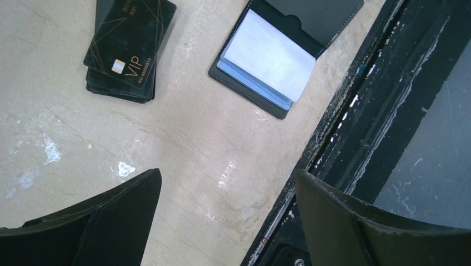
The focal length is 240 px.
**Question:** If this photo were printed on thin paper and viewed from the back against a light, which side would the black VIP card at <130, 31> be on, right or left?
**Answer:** right

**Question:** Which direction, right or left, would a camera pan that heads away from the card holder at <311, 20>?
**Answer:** left

